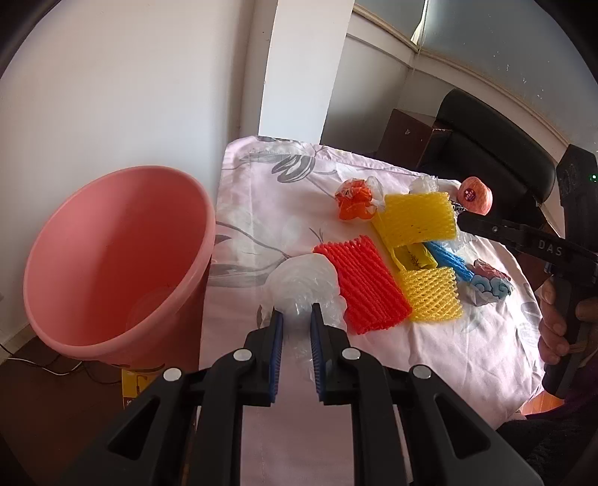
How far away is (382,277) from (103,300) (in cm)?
35.4

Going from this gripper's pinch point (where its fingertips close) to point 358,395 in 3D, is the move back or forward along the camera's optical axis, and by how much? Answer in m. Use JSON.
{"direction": "back", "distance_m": 0.073}

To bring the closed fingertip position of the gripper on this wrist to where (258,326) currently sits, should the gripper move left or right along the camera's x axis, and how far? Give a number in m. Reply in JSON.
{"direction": "left", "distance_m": 0.028}

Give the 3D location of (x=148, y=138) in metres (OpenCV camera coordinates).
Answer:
(-0.382, -0.295, 0.447)

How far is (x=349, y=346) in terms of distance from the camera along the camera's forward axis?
0.08 metres

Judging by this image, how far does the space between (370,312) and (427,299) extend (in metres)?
0.07

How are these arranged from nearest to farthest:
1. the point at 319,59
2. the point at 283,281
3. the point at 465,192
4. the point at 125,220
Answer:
the point at 283,281
the point at 125,220
the point at 465,192
the point at 319,59

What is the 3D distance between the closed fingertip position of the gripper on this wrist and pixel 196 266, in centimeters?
7.7

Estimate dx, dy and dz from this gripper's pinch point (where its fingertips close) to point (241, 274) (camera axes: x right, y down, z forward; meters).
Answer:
(-0.046, -0.017, 0.055)

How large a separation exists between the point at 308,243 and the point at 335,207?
0.258ft

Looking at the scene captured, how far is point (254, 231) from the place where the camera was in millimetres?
223

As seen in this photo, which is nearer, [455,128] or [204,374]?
[204,374]

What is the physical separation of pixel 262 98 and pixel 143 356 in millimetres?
594

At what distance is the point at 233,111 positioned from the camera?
56.9 cm

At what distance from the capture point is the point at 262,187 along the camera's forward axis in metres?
0.28

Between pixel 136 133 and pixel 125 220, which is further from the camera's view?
pixel 136 133

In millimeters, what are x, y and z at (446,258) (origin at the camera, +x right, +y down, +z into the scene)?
(169, 6, 222)

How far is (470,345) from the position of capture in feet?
0.59

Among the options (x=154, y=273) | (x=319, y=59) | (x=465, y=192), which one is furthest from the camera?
(x=319, y=59)

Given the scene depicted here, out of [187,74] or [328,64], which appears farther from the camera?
[328,64]

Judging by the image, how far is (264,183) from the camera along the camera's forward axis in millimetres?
286

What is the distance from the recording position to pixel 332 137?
1148 millimetres

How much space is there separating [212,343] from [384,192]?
0.32 m

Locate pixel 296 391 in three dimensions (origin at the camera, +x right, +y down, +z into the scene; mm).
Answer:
(0, 95, 138)

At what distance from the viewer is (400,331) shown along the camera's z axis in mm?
183

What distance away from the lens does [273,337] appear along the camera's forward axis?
8.8 centimetres

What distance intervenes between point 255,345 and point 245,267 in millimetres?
114
